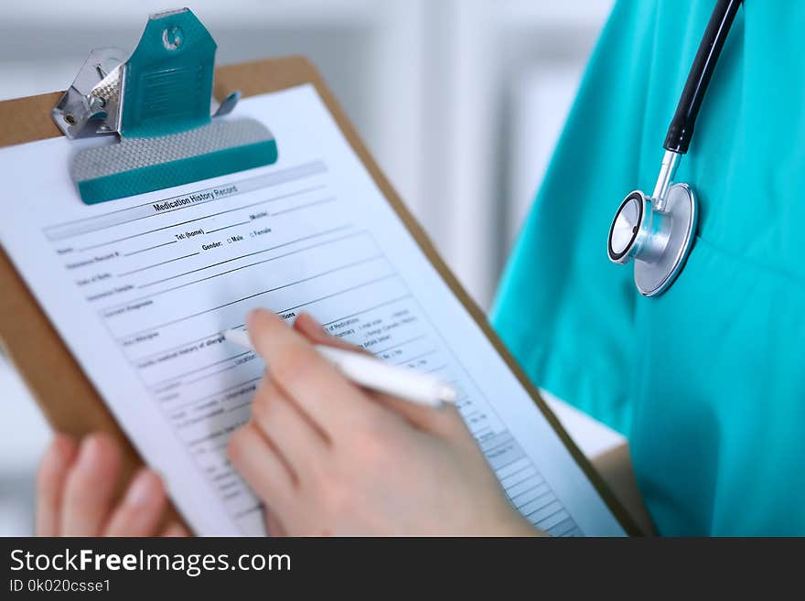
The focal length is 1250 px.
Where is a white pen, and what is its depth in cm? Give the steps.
Location: (373, 373)
Edge pixels: (223, 331), (454, 397)
Size in pixels = √((454 - 223)² + (397 - 331)²) = 240 px
Actual size ≈ 12.0 cm
Distance = focal length · actual size / size in pixels = 1250 · 12.0 / 240 = 62.5 cm
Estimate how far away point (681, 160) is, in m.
0.820
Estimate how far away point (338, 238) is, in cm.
79.0
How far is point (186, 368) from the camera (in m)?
0.692
